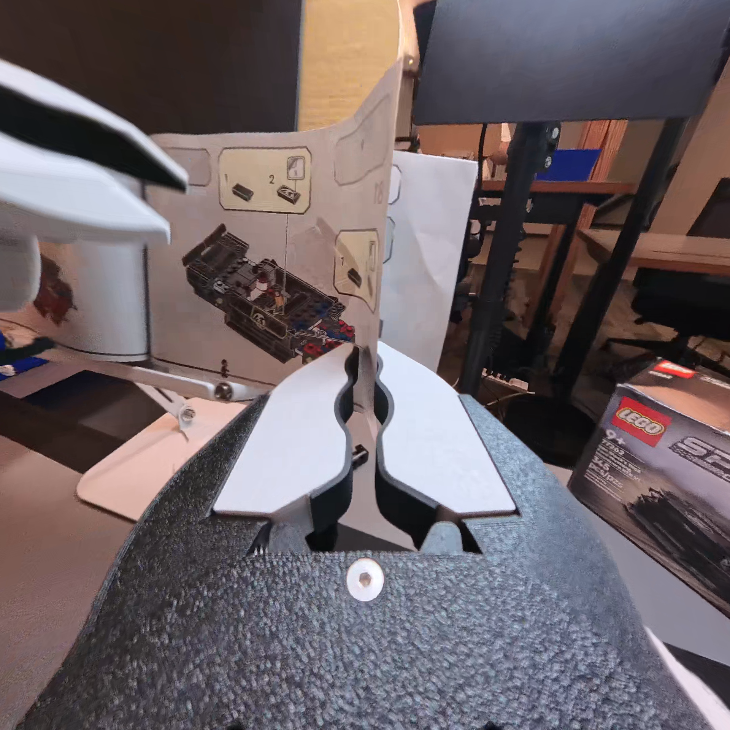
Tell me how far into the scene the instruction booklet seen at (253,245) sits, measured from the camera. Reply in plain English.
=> Roughly 0.164 m.
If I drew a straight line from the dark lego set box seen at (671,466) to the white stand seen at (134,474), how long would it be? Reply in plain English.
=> About 0.466 m.
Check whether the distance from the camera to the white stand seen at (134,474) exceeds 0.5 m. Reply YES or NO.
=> NO
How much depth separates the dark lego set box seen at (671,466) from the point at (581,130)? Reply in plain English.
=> 1.403 m.
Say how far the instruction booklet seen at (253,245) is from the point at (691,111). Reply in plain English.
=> Estimated: 0.269 m.
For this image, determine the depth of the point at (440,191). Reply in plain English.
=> Approximately 0.139 m.
